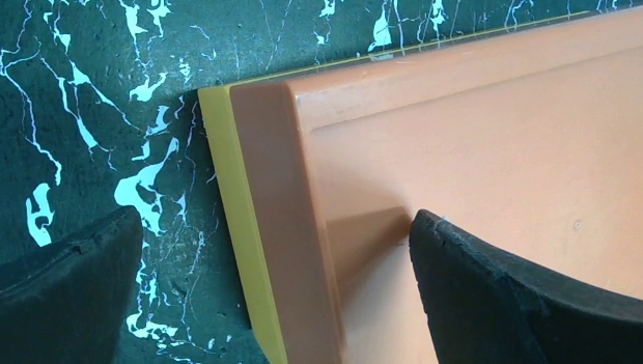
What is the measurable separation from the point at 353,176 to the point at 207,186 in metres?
0.150

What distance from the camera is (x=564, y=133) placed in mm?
177

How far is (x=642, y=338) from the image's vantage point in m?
0.060

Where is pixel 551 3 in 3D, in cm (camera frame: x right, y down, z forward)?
(18.0, -14.1, 36.1)

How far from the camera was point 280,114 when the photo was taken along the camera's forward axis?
0.135m

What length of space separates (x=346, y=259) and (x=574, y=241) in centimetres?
10.6

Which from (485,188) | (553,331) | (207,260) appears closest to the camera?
(553,331)

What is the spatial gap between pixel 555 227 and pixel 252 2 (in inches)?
7.73

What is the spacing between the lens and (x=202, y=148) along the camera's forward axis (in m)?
0.262

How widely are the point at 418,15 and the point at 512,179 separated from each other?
18.1 cm

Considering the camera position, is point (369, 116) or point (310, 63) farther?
point (310, 63)

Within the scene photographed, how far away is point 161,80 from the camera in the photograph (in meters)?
0.244

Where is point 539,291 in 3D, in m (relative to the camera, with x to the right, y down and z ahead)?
(0.039, 0.020, 0.085)

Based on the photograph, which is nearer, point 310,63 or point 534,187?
point 534,187

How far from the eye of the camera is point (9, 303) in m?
0.072

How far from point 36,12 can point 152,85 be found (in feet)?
0.221

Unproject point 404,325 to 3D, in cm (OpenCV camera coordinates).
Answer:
(2.8, 4.9, 15.9)

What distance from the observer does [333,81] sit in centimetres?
12.9

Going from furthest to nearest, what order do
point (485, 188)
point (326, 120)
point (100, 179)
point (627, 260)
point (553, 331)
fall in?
point (100, 179), point (627, 260), point (485, 188), point (326, 120), point (553, 331)

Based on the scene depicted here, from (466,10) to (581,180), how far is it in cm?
18.6

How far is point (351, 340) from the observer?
0.150 m

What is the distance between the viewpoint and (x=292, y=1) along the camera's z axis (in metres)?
0.270

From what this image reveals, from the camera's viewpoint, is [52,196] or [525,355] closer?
[525,355]
